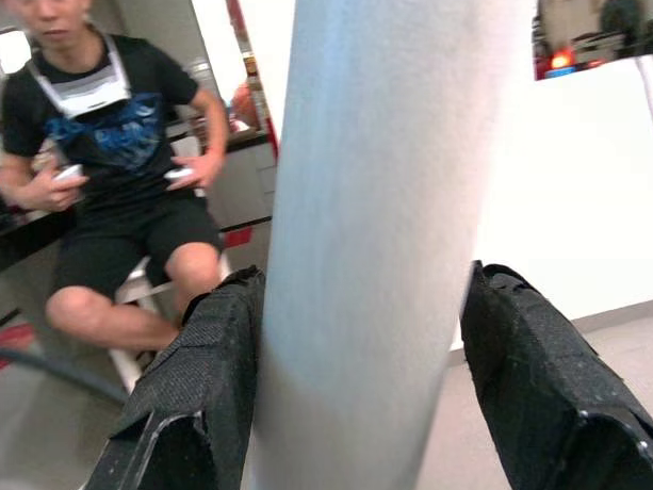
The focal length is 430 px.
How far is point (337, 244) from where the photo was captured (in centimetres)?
6.4

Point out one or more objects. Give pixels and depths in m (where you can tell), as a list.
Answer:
- person (112,178)
- leg (377,243): 0.064 m

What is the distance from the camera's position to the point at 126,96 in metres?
1.039

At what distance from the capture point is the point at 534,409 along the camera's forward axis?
0.066 meters

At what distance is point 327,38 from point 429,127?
0.019 meters

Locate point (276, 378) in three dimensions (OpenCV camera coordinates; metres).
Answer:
(-0.009, 0.023, 0.075)

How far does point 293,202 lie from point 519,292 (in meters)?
0.045

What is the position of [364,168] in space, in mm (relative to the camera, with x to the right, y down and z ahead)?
(5, -11, 61)

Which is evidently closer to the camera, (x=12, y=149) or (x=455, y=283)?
(x=455, y=283)

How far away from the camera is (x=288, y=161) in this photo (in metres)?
0.069

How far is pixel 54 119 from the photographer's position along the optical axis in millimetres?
1035

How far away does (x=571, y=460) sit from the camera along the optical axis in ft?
0.201

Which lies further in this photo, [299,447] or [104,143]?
[104,143]

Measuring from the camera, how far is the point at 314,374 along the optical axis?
72 mm

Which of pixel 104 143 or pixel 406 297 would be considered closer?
pixel 406 297

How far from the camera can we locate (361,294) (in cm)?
6.6

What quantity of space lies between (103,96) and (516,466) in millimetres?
1187

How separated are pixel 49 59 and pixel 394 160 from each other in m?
1.200
